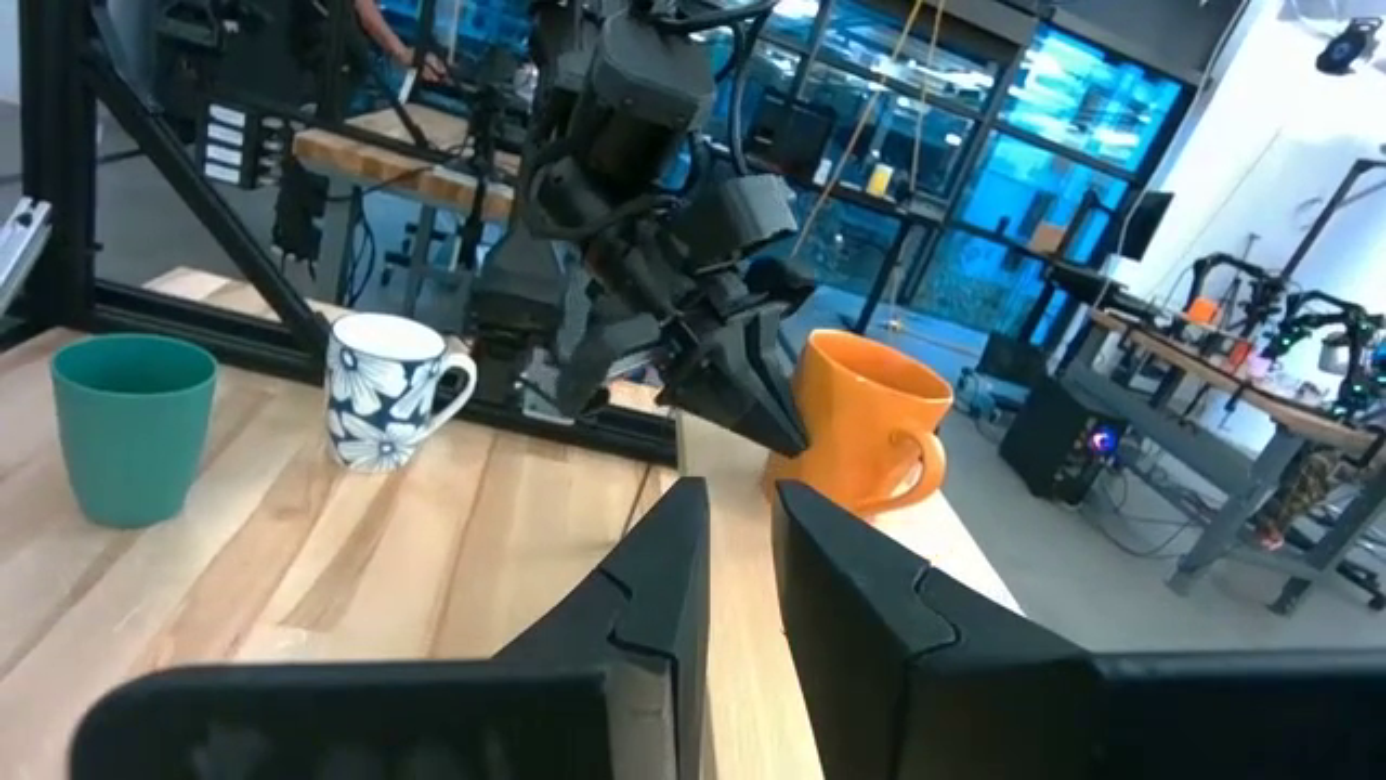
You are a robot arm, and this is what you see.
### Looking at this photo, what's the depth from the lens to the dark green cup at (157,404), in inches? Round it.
around 15in

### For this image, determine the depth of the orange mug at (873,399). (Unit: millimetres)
around 367mm

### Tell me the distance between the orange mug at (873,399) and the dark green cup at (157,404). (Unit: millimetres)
around 396mm

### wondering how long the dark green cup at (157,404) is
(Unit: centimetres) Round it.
around 12cm

